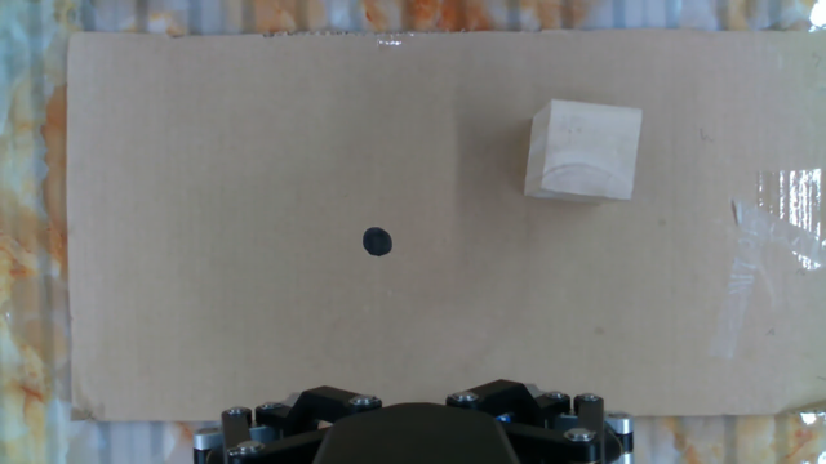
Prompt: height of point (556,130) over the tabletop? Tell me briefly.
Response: Point (556,130) is 62 millimetres above the tabletop.

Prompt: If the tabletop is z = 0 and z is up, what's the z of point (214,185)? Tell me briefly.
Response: Relative to the tabletop, the height of point (214,185) is 0 millimetres.

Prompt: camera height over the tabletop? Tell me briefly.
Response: The camera is 441 millimetres above the tabletop.

